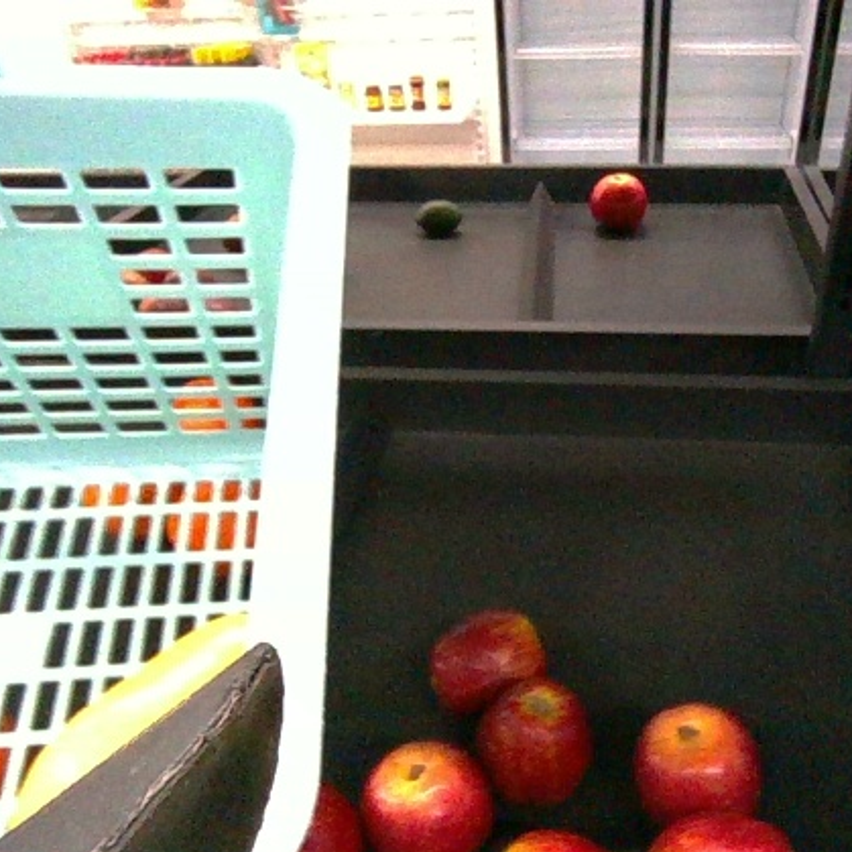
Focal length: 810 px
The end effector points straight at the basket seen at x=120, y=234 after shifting 18 centimeters left and 0 centimeters up.
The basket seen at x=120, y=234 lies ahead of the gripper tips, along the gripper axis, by 25 centimeters.
